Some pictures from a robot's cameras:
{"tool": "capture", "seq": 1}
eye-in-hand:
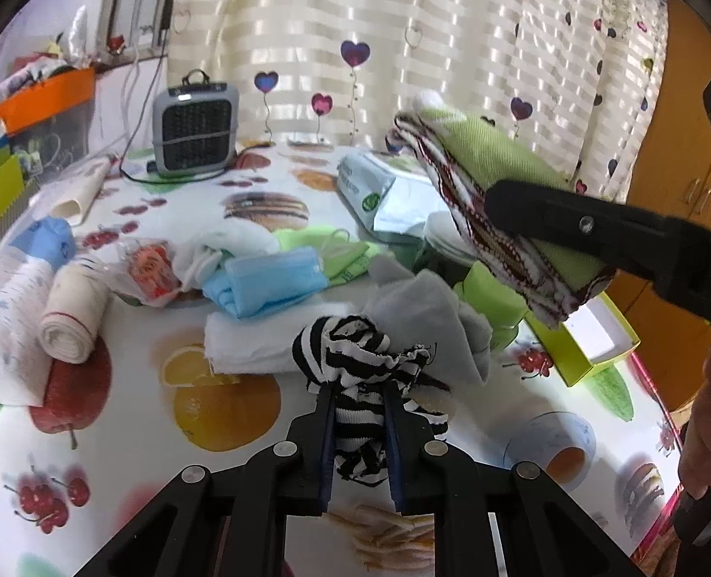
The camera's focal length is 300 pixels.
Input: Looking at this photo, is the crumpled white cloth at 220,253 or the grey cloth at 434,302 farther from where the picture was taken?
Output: The crumpled white cloth.
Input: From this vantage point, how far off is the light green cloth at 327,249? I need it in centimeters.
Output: 26.6 centimeters.
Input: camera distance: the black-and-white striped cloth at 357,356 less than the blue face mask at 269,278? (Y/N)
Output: Y.
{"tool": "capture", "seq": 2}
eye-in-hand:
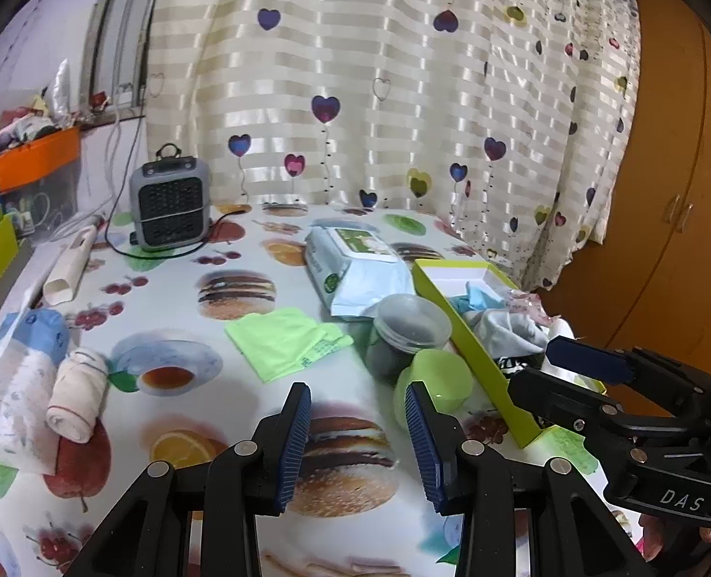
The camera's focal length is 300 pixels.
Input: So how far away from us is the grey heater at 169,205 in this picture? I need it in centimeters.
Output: 34.4 centimeters.
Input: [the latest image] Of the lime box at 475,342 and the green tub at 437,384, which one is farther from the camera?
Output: The lime box.
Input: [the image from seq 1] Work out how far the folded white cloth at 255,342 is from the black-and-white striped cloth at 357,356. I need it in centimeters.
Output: 7.0 centimeters.
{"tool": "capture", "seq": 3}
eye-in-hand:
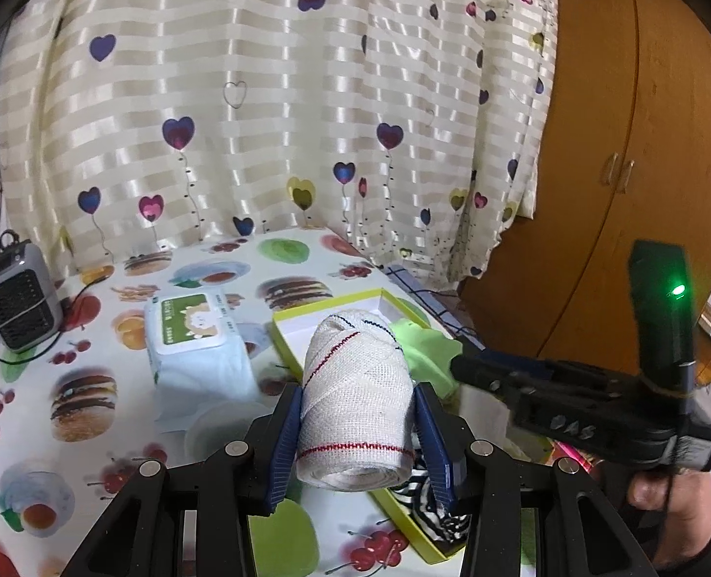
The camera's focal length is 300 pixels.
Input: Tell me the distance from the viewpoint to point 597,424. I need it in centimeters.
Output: 8.4 centimeters.
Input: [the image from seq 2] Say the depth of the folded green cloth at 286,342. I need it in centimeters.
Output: 27.9 centimeters.
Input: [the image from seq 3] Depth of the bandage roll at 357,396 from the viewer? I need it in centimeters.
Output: 10.0 centimeters.
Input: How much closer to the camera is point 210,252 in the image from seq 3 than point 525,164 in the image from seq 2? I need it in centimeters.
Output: 24.0 centimeters.
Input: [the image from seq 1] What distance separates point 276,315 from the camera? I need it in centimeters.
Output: 17.4 centimeters.
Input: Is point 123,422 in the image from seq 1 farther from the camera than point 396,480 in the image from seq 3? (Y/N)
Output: Y.
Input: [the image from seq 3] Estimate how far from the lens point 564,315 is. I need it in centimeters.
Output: 77.1 centimeters.
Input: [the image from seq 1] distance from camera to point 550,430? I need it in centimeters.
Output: 17.3 centimeters.
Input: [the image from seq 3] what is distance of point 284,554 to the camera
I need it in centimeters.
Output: 10.5 centimeters.
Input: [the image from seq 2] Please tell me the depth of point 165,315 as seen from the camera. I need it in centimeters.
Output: 28.1 centimeters.
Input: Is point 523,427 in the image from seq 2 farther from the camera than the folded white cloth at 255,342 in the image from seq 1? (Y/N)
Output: Y.
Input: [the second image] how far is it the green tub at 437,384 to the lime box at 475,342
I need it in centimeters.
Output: 11.4 centimeters.
